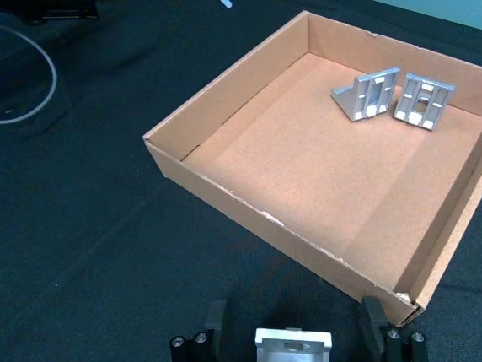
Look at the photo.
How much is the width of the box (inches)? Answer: Approximately 7.8 in.
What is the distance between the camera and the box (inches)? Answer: Approximately 9.3 in.
